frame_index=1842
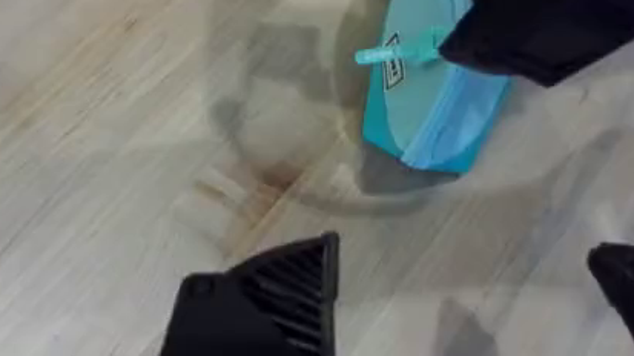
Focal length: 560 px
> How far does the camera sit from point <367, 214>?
About 13.9 in
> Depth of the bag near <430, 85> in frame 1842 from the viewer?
About 12.1 in
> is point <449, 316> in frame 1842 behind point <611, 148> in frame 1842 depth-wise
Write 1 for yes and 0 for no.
0
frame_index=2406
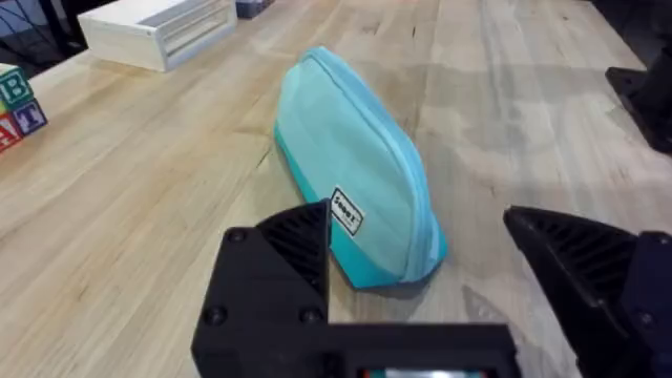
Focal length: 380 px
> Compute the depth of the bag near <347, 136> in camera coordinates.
About 9.8 in
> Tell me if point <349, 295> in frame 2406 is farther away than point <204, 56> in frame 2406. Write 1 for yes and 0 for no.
0
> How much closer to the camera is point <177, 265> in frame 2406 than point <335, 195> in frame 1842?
3.3 in
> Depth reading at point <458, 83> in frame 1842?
About 11.8 in
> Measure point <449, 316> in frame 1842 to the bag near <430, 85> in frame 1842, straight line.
About 5.5 in
